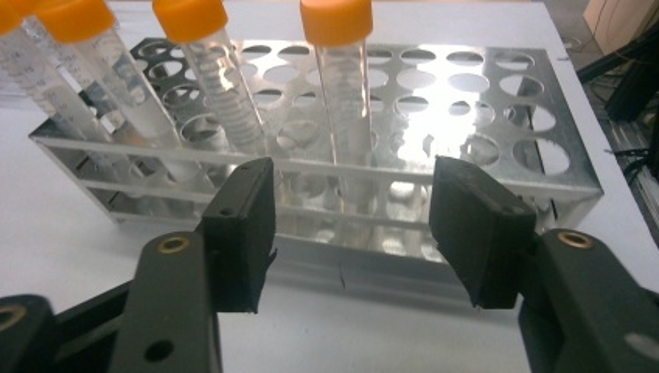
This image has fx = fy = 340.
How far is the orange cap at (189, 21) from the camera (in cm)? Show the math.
True size ≈ 1.9 cm
Edge pixels: (160, 21), (226, 21)
Size in the image = 226 - 160 = 66 px
Depth = focal length · true size / size in the image = 340 · 1.9 / 66 = 9.8 cm
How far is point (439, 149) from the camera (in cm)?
13.4
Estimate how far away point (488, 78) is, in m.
0.159
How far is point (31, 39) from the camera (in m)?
0.141
